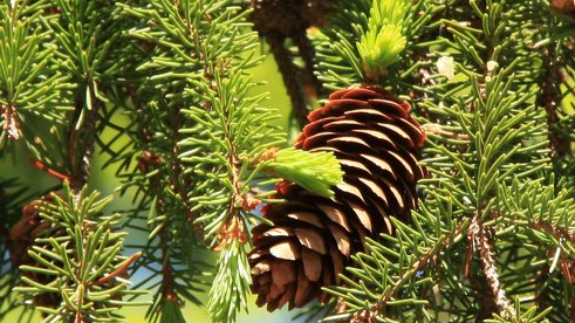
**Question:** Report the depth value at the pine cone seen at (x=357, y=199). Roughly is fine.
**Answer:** I'd estimate 0.68 m.

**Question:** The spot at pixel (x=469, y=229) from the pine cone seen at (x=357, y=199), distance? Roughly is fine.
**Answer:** Approximately 0.05 m.

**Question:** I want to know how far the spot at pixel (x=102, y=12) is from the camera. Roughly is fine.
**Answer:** Estimated at 0.73 m.

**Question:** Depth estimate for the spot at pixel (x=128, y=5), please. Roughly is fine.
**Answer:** The spot at pixel (x=128, y=5) sits about 0.71 m away.

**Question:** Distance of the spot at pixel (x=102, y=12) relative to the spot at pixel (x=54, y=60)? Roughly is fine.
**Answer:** roughly 0.04 m

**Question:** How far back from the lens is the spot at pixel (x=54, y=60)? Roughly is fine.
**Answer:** It's roughly 0.70 m from the lens.

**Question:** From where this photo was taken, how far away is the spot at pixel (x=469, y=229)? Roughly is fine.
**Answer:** Estimated at 0.65 m.

